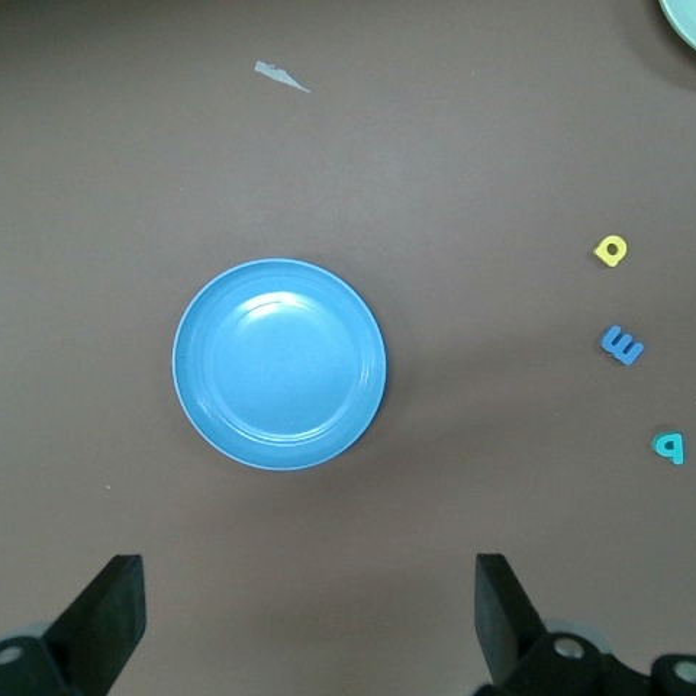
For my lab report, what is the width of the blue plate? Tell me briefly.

From the image, the width of the blue plate is estimated at 19.9 cm.

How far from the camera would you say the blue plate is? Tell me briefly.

The distance between the lens and the blue plate is 53.5 cm.

